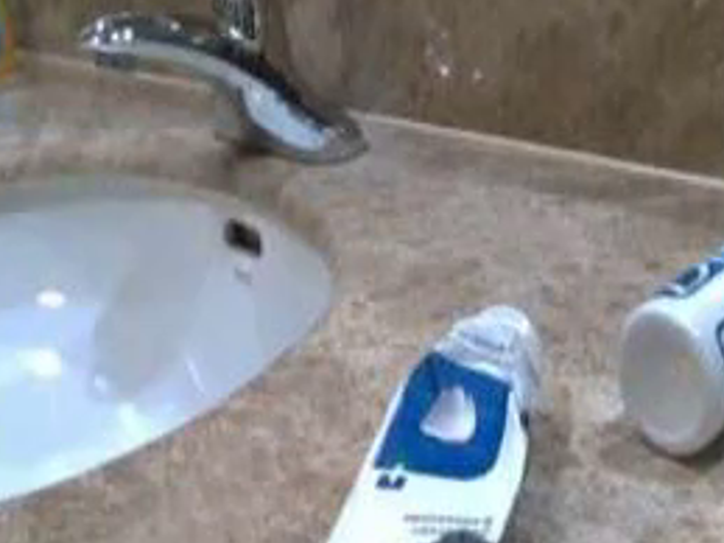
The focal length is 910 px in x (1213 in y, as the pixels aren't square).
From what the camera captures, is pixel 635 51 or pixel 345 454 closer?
pixel 345 454

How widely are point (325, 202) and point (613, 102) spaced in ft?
0.57

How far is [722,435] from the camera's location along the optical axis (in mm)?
290

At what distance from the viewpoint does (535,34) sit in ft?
1.78

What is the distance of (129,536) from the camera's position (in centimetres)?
29.6

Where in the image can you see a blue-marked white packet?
[437, 452]

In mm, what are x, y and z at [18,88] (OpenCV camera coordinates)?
(-353, -141, 959)

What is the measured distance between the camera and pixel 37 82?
0.98m

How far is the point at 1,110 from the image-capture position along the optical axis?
2.896 ft

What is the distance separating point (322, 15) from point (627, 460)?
462mm

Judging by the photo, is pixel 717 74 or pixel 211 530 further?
pixel 717 74

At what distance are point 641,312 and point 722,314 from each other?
24 mm

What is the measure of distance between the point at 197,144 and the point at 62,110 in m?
0.21

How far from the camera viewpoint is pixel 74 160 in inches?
28.18

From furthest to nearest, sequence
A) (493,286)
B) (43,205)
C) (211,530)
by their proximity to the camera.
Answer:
1. (43,205)
2. (493,286)
3. (211,530)

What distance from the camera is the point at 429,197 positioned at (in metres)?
0.52

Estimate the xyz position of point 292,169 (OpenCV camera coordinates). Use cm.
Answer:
(-4.6, -5.0, 60.5)

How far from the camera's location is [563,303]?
0.38 meters
